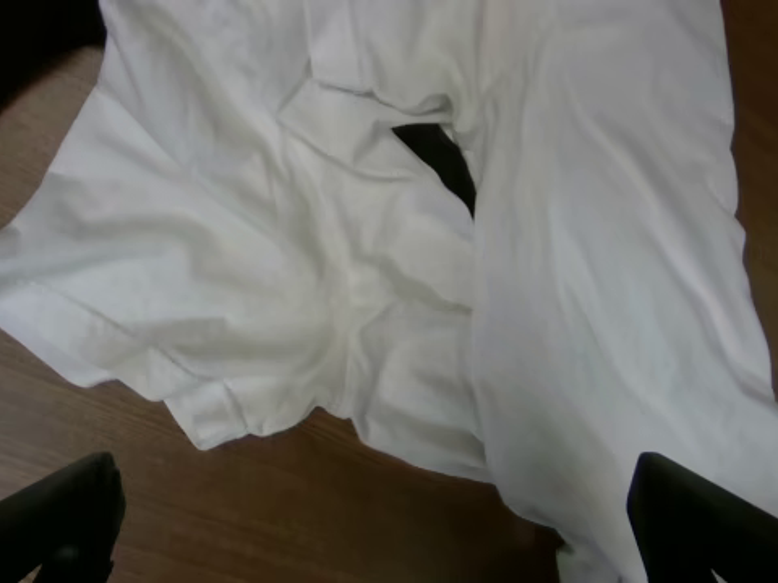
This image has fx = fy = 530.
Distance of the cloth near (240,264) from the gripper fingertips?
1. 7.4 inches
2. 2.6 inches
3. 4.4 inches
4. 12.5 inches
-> 1. 7.4 inches
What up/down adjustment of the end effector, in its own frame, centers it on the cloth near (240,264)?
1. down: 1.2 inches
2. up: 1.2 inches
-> 1. down: 1.2 inches
